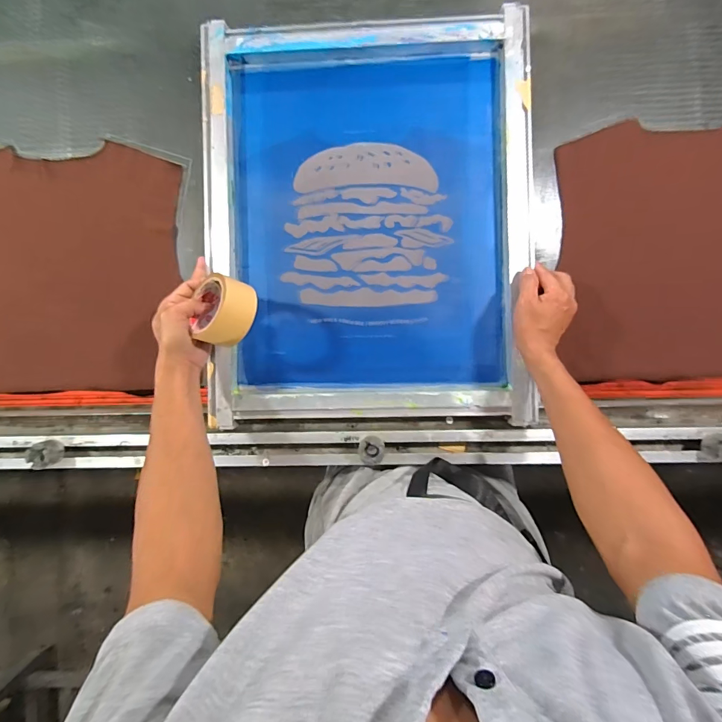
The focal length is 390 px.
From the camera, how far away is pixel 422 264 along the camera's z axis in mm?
592

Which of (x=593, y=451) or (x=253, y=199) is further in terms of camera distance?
(x=253, y=199)

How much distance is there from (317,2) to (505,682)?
0.822 meters

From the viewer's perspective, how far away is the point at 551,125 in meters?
0.555

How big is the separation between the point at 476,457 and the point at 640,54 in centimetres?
65.6

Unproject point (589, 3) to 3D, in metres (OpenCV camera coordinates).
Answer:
(0.342, -0.536, 0.538)

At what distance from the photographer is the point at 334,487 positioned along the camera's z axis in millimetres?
604

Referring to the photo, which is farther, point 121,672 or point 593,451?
point 593,451

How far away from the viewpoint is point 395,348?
60.6cm

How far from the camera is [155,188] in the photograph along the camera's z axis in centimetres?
61.2

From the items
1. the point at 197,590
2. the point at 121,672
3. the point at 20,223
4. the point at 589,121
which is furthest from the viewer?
the point at 20,223

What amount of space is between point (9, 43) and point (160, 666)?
2.938 ft

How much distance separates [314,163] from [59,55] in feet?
1.488

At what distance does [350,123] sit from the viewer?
583 millimetres

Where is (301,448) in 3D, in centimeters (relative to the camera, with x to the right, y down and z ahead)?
(-9.3, 13.2, 61.5)

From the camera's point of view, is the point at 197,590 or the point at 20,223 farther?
the point at 20,223

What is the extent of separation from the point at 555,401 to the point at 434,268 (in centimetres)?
25.7

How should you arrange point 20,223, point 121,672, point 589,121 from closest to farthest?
point 121,672, point 589,121, point 20,223

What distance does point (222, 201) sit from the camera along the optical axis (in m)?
0.580

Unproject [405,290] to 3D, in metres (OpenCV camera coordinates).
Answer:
(0.071, -0.113, 0.597)

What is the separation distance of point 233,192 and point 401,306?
1.038 ft

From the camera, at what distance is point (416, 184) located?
58.1cm

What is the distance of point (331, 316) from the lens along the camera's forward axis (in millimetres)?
610
